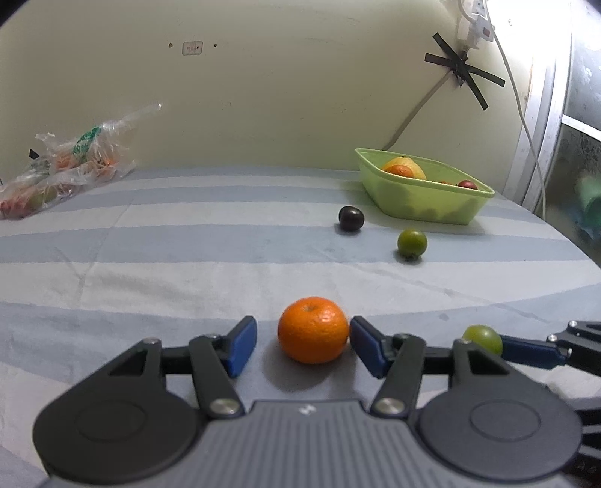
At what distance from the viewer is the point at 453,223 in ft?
1.058

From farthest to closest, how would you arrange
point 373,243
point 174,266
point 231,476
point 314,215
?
1. point 314,215
2. point 373,243
3. point 174,266
4. point 231,476

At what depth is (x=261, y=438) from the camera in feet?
0.155

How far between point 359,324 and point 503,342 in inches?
4.07

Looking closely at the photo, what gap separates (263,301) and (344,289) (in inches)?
2.34

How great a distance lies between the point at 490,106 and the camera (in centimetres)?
45.6

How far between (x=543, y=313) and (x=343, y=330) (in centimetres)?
21.2

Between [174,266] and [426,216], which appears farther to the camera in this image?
[426,216]

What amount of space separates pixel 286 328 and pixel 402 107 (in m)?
0.483

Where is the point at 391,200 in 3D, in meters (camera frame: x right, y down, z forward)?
(0.097, -0.066, 0.304)

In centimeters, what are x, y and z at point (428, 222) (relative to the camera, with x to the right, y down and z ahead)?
(14.7, -4.4, 31.6)

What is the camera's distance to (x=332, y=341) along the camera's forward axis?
0.443ft

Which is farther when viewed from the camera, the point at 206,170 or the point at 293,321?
the point at 206,170

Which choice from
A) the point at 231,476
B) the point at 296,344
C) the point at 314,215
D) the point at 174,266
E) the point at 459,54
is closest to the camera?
the point at 231,476

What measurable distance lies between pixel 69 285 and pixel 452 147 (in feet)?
2.180

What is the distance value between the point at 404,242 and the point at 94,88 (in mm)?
544

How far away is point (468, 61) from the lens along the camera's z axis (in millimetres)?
392

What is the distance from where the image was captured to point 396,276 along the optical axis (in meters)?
0.221

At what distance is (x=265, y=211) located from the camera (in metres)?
0.296

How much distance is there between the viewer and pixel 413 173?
0.311 m

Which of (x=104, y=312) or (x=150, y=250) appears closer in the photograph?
(x=104, y=312)

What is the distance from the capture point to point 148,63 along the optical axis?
1.055 feet

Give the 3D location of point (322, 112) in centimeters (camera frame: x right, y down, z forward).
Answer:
(2.7, -25.3, 43.6)
